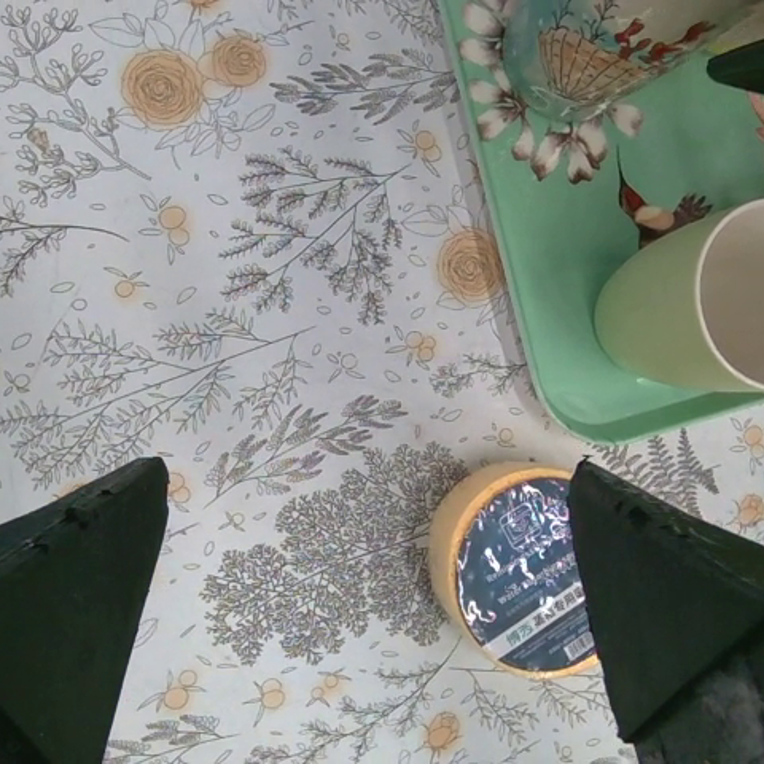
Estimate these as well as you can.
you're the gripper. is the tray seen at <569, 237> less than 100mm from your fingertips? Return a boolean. false
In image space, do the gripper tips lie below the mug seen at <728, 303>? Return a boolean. True.
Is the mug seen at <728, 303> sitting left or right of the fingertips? The mug seen at <728, 303> lies to the gripper's right.
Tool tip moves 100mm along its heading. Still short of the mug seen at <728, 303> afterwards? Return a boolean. true
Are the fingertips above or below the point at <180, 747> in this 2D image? The fingertips appear above the point at <180, 747> in the 2D image.
